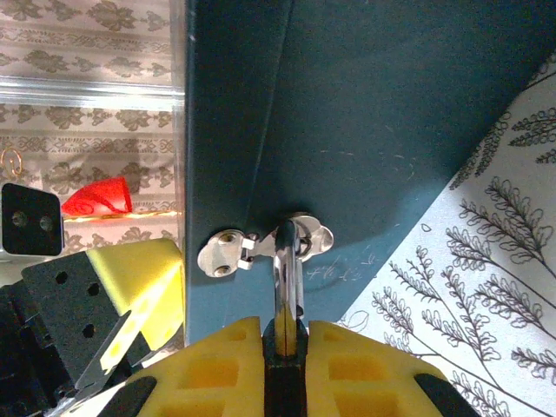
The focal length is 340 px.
The additional distance from the camera to point [114, 129], beyond point [465, 140], is 25.7 inches.
The range from the camera to point [228, 247] is 3.8 inches.
Of point [129, 120] and point [289, 67], the more distant from the viewpoint is point [129, 120].
Point [136, 202] has a depth from the camera of 28.6 inches.
The direct distance between point [228, 247] and point [465, 140] works out to 2.7 inches.
In this image, the depth of point [373, 124] is roughly 3.0 inches.
A straight line from point [373, 124] to point [129, 120] would be 30.9 inches long.
Going straight from point [114, 129] to point [289, 67] covers 30.9 inches.
